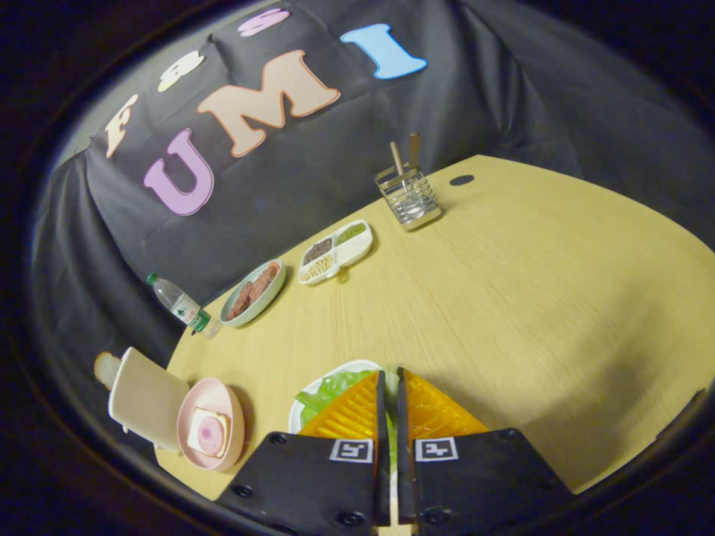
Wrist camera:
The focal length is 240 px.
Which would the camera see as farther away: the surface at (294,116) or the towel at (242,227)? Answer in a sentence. I can't see the towel here.
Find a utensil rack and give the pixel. (408,197)
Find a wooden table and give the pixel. (508,298)
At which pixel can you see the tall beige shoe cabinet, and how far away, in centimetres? I'd need a view that shows the tall beige shoe cabinet, and this one doesn't.
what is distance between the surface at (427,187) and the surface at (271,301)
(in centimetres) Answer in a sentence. As the crow flies, the surface at (427,187) to the surface at (271,301) is 39.0 centimeters.
